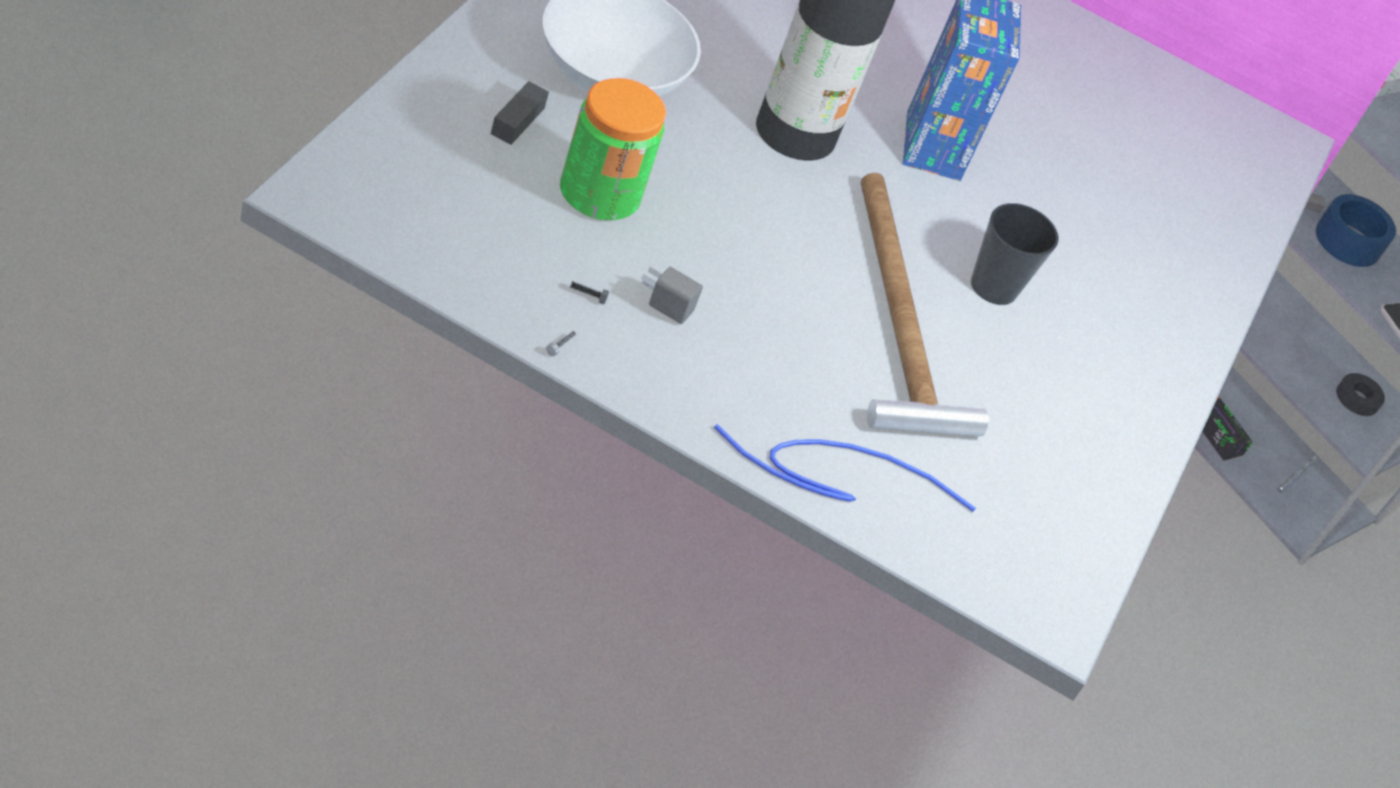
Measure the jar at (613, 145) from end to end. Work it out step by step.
Actual size: about 13.6 cm
Endpoints: (591, 216), (634, 80)
Size in pixels = sqrt((634 - 591)^2 + (216 - 80)^2) = 143 px
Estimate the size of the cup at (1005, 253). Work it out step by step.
Actual size: about 10.1 cm
Endpoints: (975, 292), (1038, 211)
Size in pixels = sqrt((1038 - 975)^2 + (292 - 211)^2) = 103 px
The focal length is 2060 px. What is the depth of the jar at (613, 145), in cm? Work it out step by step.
Distance from the camera = focal length * actual size / size in pixels = 2060 * 13.6 / 143 = 195.9 cm
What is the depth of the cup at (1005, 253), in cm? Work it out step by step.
Distance from the camera = focal length * actual size / size in pixels = 2060 * 10.1 / 103 = 202.0 cm
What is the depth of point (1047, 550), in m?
1.857
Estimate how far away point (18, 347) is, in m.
2.828
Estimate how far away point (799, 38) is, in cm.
202.8
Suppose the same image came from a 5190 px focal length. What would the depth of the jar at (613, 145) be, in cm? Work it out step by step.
Distance from the camera = focal length * actual size / size in pixels = 5190 * 13.6 / 143 = 493.6 cm
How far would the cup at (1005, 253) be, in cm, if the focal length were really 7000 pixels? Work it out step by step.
Distance from the camera = focal length * actual size / size in pixels = 7000 * 10.1 / 103 = 686.4 cm
